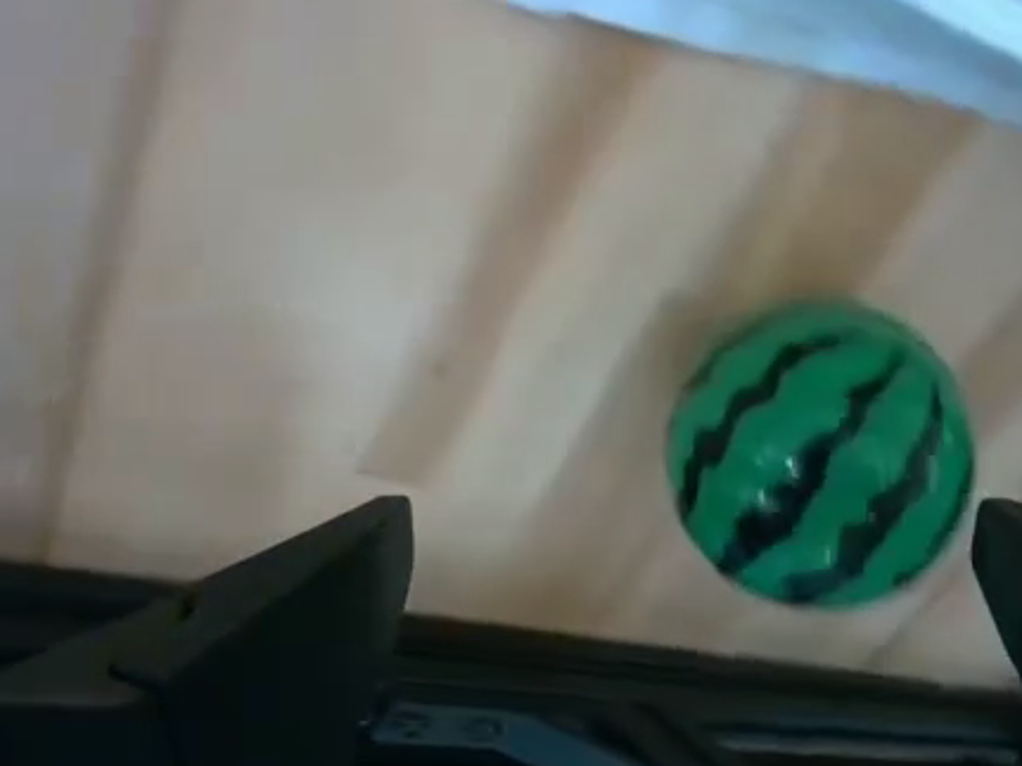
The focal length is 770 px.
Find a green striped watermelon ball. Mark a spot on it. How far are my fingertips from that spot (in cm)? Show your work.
Where the fingertips would meet: pixel (698, 531), depth ≈ 11.0 cm
Green striped watermelon ball: pixel (821, 456), depth ≈ 14.5 cm
Forward = object depth − fingertip depth = 14.5 − 11.0 = 3.5 cm
Right of the fingertips ≈ 2.6 cm
Down from the fingertips ≈ -0.8 cm
Distance = √(forward² + right² + down²) = √(3.5² + 2.6² + (-0.8)²) = 4.4 cm
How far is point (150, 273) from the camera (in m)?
0.14
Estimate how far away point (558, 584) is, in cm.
22.5
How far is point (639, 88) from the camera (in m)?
0.14
